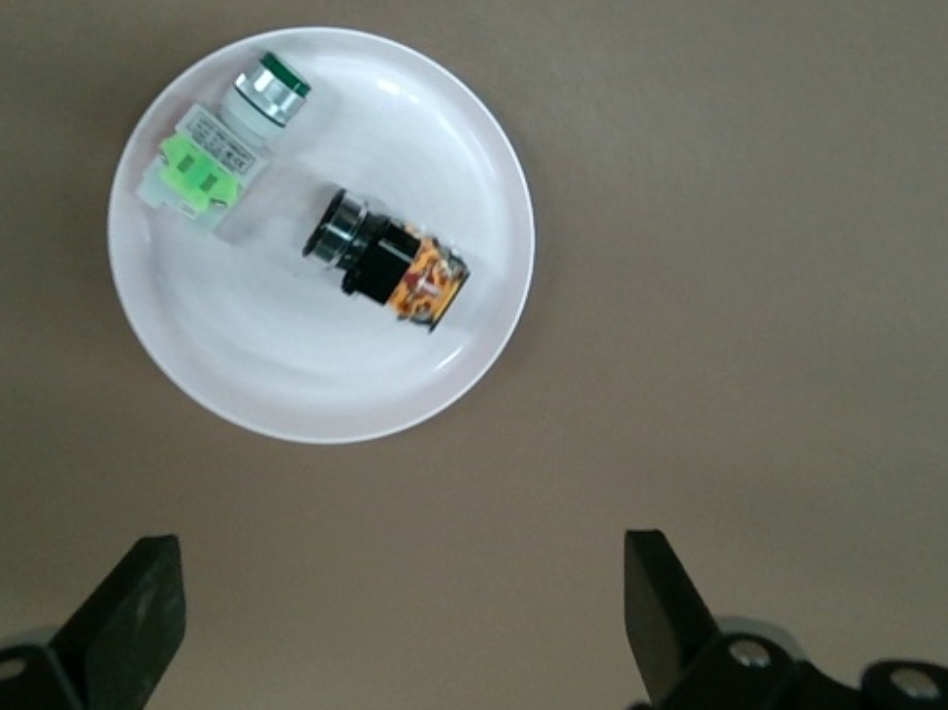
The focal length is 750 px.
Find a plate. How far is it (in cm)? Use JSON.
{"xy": [247, 322], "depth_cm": 34.9}
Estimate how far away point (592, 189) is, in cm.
34.3
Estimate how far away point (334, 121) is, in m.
0.33
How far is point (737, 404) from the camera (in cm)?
37.2
